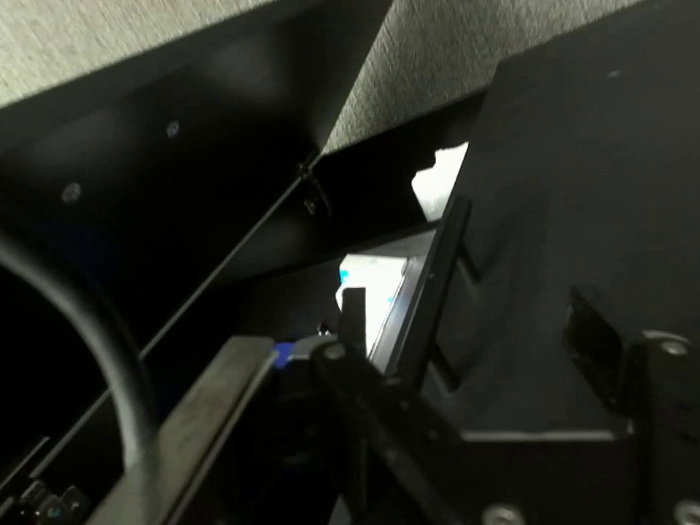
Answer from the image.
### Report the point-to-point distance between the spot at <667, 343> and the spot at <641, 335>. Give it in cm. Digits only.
0.7

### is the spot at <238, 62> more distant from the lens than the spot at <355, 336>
Yes

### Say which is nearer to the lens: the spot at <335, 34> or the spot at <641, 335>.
spot at <641, 335>

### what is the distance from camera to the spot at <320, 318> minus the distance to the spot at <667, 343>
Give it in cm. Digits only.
39.6

